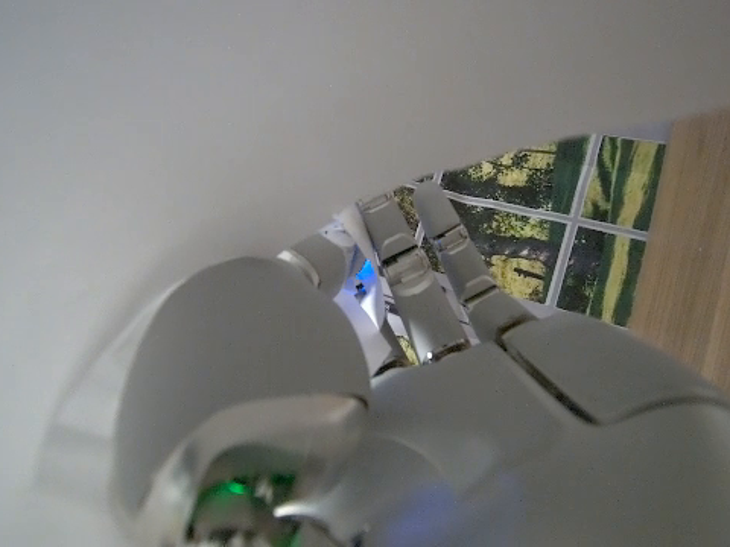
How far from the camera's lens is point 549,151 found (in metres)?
0.51

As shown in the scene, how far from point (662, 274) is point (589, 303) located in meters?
0.09

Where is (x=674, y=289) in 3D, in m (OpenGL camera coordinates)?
(0.326, -0.016, -0.377)

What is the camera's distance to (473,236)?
52.6 cm

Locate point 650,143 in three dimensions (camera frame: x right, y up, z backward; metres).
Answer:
(0.380, 0.160, -0.480)

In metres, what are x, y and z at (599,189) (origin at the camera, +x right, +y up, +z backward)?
(0.323, 0.107, -0.491)

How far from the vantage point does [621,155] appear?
1.601ft

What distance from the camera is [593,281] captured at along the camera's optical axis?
1.574 ft

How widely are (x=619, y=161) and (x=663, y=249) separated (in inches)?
5.35

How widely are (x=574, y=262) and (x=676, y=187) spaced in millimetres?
128

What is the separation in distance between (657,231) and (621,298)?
8.6 cm

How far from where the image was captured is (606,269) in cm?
47.8

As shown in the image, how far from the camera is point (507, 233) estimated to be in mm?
515

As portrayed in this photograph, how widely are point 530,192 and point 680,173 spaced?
15.8 cm

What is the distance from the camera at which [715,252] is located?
32.2cm

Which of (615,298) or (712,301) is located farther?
(615,298)

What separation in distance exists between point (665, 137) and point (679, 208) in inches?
5.22

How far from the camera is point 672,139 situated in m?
0.46

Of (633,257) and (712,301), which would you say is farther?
(633,257)

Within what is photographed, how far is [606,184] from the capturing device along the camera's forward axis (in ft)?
1.60
